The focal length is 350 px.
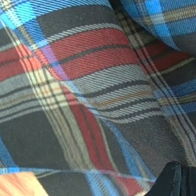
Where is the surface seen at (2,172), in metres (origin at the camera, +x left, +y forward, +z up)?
(0.064, 0.256, -0.052)

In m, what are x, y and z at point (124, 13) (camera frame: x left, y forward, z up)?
(-0.016, 0.203, 0.047)

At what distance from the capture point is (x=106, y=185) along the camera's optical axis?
0.833 ft

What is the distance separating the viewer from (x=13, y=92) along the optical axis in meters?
0.240

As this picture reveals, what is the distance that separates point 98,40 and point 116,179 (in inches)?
4.53

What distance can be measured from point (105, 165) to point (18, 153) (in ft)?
0.192

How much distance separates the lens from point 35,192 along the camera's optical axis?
0.301 m

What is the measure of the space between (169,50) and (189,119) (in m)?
0.046

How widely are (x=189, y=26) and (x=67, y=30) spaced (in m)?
0.063

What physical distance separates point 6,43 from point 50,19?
6.3 centimetres

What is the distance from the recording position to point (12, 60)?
0.767 ft

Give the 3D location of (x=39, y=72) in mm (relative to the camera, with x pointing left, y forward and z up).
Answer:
(34, 233, 15)

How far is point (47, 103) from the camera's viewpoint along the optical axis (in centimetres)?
23.8

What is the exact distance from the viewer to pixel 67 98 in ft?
0.767

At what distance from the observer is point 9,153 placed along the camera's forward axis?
0.826 ft

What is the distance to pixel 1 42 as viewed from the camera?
23.1 centimetres

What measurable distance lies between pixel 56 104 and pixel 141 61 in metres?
0.063

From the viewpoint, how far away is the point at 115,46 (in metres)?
0.178
